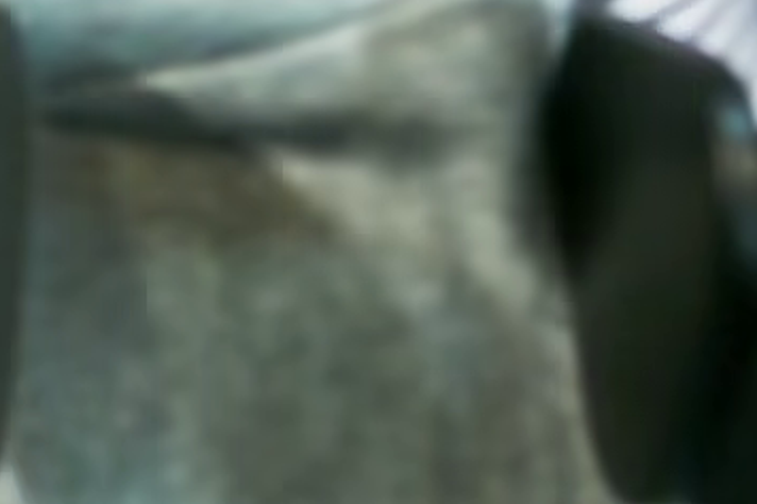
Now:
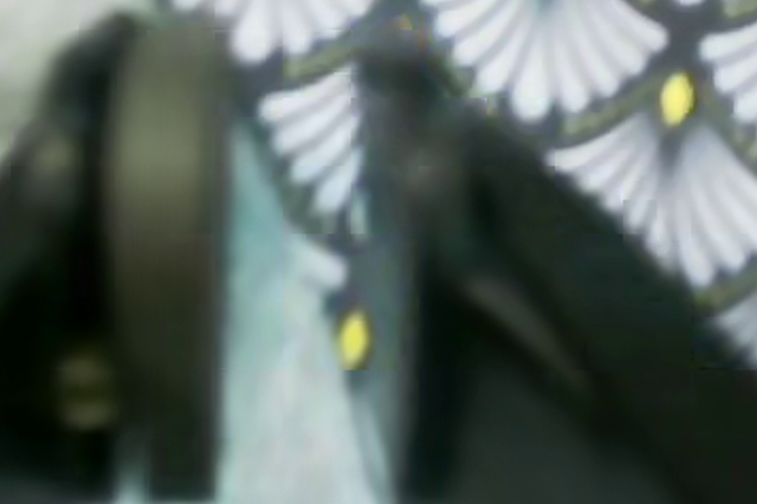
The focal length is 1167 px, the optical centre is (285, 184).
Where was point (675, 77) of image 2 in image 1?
out of view
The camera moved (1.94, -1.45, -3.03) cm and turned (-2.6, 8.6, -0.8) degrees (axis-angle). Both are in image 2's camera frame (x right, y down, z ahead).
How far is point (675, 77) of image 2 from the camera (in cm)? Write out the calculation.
Match in image 1: out of view, so can't triangulate
Depth ≈ 16.5 cm
